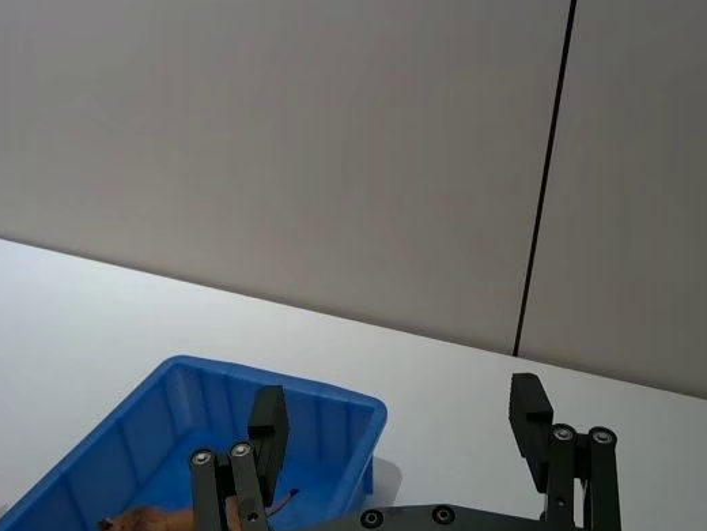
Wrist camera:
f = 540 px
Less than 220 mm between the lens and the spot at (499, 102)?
No.

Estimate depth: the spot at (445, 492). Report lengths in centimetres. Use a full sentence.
The range from the camera to the spot at (445, 492) is 38.9 cm.

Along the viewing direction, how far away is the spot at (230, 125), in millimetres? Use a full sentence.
From where the picture was taken, the spot at (230, 125) is about 535 mm away.

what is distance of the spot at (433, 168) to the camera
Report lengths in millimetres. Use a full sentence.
From the lens, the spot at (433, 168) is about 474 mm away.

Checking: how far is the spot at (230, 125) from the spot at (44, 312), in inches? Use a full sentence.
A straight line from the spot at (230, 125) to the spot at (44, 312) would be 11.4 in long.

